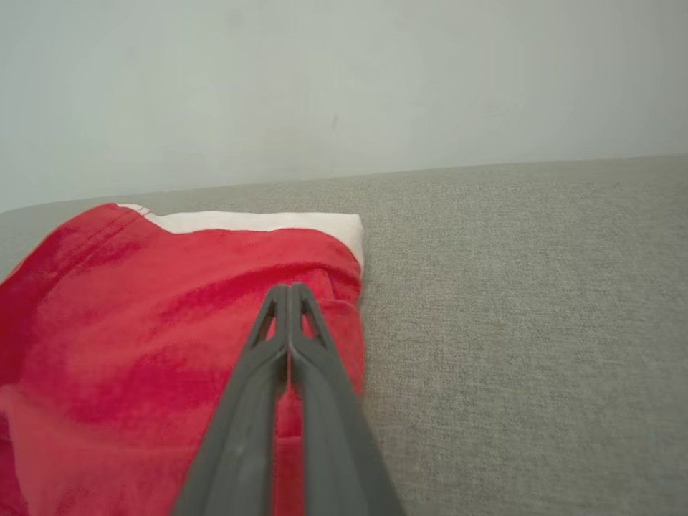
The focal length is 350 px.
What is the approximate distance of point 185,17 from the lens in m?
0.43

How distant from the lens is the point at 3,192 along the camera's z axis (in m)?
0.67

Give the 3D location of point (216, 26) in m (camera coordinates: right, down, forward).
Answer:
(-0.159, -0.288, 0.436)

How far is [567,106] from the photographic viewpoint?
0.43 meters

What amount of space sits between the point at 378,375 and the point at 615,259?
5.48 inches

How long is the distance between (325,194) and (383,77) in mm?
208

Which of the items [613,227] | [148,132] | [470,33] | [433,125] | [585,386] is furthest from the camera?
[148,132]

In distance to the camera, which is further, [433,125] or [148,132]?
[148,132]

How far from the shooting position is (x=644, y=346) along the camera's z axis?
15.3cm

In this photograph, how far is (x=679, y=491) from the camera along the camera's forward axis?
0.365 feet

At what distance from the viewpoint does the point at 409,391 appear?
0.493 ft

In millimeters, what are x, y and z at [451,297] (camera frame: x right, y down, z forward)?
(56, 21, 189)

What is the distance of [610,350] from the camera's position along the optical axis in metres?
0.15

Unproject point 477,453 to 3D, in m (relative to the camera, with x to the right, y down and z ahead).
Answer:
(0.049, 0.071, 0.128)

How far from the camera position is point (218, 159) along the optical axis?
54.2 cm

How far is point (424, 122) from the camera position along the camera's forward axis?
18.34 inches

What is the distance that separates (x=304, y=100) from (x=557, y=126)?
30.3cm

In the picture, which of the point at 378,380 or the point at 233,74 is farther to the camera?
the point at 233,74

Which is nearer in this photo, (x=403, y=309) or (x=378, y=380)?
(x=378, y=380)

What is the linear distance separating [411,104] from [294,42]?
0.16 meters

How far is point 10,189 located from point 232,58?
60.9 centimetres

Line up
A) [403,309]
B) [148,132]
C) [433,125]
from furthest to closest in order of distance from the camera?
[148,132] → [433,125] → [403,309]

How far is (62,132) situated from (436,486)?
2.438 ft
